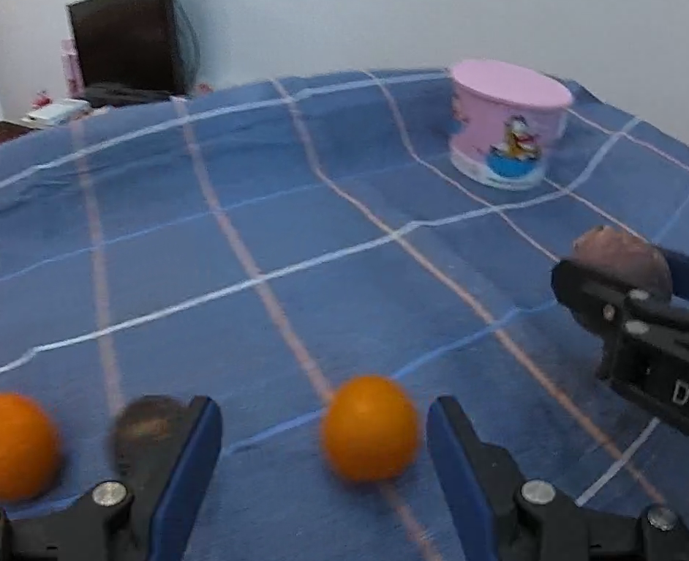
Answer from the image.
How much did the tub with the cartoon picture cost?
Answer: The photo doesn't show its price, so I can't tell.
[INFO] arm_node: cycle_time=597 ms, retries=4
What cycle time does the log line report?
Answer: 597 ms
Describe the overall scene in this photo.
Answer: A blue cloth with white and pale orange lines is spread across a surface, with orange and dark round fruit-like objects and a decorated tub on it. Black robot gripper parts reach in from the bottom and the right. A dark screen stands in the background near a pale wall.
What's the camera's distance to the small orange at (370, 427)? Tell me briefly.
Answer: I'd estimate 14.3 cm.
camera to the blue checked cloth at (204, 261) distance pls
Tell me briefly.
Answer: Around 25.7 cm.
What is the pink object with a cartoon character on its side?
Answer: It is a round pink tub, like a small bucket.
